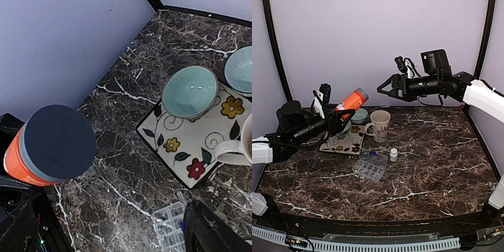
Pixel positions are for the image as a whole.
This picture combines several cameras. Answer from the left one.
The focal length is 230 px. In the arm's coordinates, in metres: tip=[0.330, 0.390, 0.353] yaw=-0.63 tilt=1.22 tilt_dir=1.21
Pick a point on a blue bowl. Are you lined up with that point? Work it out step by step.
Blue bowl: pixel (251, 69)
Going straight down, the gripper lands at: (229, 231)
Gap right in the picture ≈ 0.128 m
Gap up in the picture ≈ 0.283 m
Picture right, in the arm's axes = (cos(yaw), sin(yaw)) = (cos(-0.63), sin(-0.63)) = (0.808, -0.589)
Picture up, in the arm's axes = (-sin(yaw), cos(yaw)) = (0.589, 0.808)
Move = gap right · picture right + gap up · picture up = 0.128 · (0.808, -0.589) + 0.283 · (0.589, 0.808) = (0.270, 0.153) m
Target = tip + move = (0.330, 0.390) + (0.270, 0.153) = (0.600, 0.543) m
Length of the move = √(0.270² + 0.153²) = 0.310 m
Lined up (within 0.02 m)? 0.310 ≥ 0.02, so no
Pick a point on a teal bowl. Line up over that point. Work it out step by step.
Teal bowl: pixel (190, 90)
Going straight down, the gripper lands at: (229, 231)
Gap right in the picture ≈ -0.009 m
Gap up in the picture ≈ 0.286 m
Picture right, in the arm's axes = (cos(yaw), sin(yaw)) = (cos(-0.63), sin(-0.63)) = (0.808, -0.589)
Picture up, in the arm's axes = (-sin(yaw), cos(yaw)) = (0.589, 0.808)
Move = gap right · picture right + gap up · picture up = -0.009 · (0.808, -0.589) + 0.286 · (0.589, 0.808) = (0.161, 0.236) m
Target = tip + move = (0.330, 0.390) + (0.161, 0.236) = (0.491, 0.626) m
Length of the move = √(0.161² + 0.236²) = 0.286 m
Lined up before moving (within 0.02 m)? 0.286 ≥ 0.02, so no
